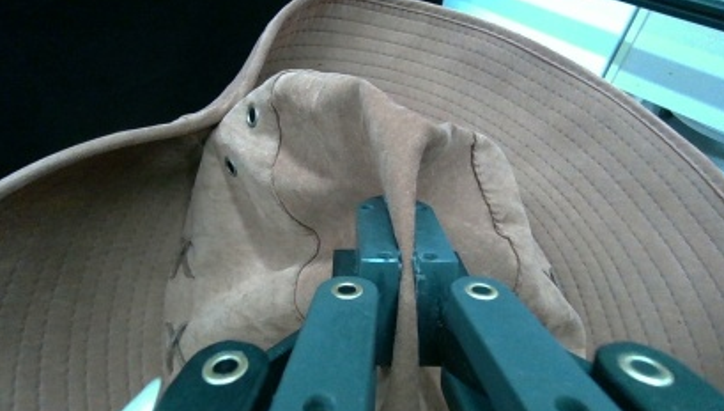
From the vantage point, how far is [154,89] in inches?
49.21

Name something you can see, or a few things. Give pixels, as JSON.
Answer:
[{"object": "brim", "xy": [530, 105]}]

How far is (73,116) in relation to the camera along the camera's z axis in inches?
43.79

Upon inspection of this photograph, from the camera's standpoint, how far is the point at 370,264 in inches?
3.21

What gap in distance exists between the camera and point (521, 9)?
52.82 inches

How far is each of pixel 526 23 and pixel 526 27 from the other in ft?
0.04

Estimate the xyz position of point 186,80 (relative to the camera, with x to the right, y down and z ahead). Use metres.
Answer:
(-0.606, -0.432, 1.312)

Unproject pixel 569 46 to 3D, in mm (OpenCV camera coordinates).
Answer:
(714, -547, 1327)

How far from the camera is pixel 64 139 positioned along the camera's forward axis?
1.13 m

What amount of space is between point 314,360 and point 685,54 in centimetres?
155.7

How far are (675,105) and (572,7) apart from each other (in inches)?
18.20

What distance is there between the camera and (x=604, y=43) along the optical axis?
1.26 meters

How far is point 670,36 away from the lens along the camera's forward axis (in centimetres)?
115.8

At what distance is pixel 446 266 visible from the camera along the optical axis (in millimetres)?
82
